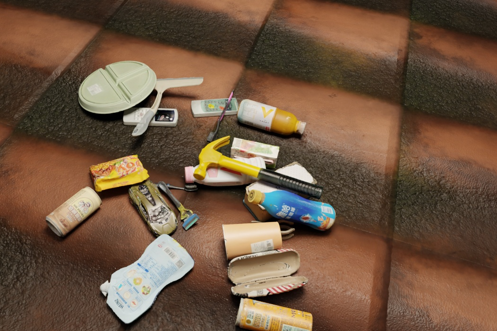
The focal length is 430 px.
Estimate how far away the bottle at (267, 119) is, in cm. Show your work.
Edges: (238, 109), (304, 129)
True size ~ 19.1 cm
Size in the image = sqrt((304 - 238)**2 + (129 - 109)**2) = 69 px
Distance from the camera = focal length * true size / size in the image = 430 * 19.1 / 69 = 119.0 cm
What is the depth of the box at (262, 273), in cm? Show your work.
Edges: (231, 291), (307, 279)
True size ~ 16.3 cm
Size in the image = sqrt((307 - 231)**2 + (291 - 279)**2) = 77 px
Distance from the camera = focal length * true size / size in the image = 430 * 16.3 / 77 = 91.0 cm
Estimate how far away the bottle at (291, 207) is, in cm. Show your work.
Edges: (248, 195), (335, 219)
True size ~ 20.4 cm
Size in the image = sqrt((335 - 248)**2 + (219 - 195)**2) = 90 px
Distance from the camera = focal length * true size / size in the image = 430 * 20.4 / 90 = 97.5 cm
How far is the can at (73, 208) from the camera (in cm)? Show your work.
Edges: (51, 229), (96, 193)
True size ~ 13.2 cm
Size in the image = sqrt((96 - 51)**2 + (229 - 193)**2) = 58 px
Distance from the camera = focal length * true size / size in the image = 430 * 13.2 / 58 = 97.9 cm
